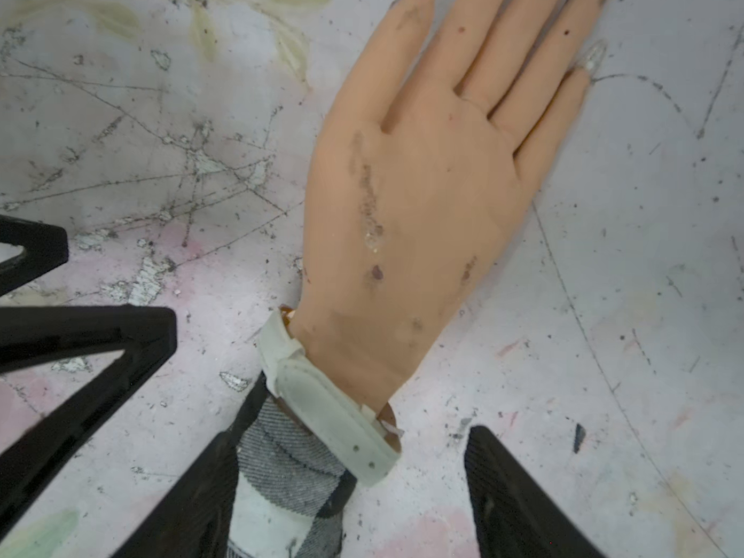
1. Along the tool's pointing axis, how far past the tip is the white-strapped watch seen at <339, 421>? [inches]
0.7
